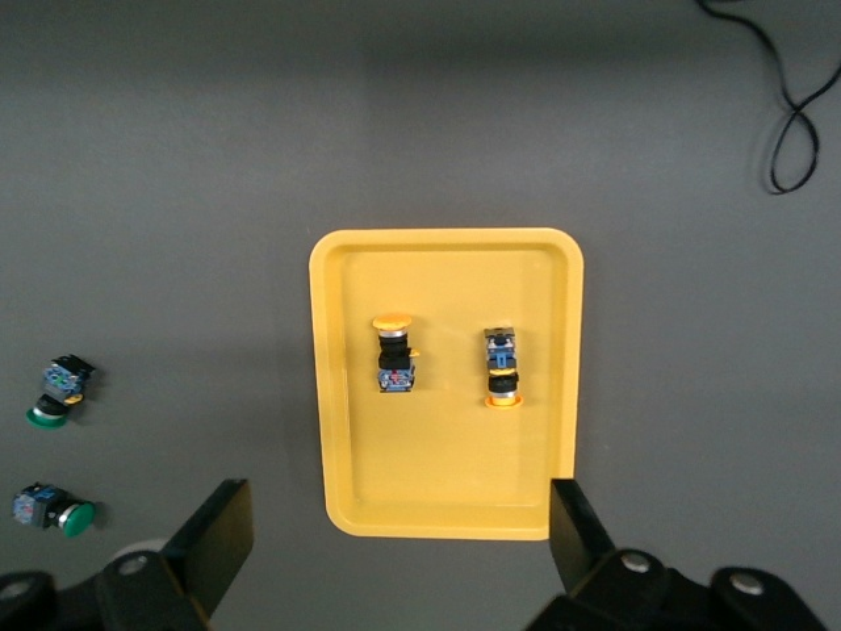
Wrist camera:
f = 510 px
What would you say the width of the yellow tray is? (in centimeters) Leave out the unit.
26.4
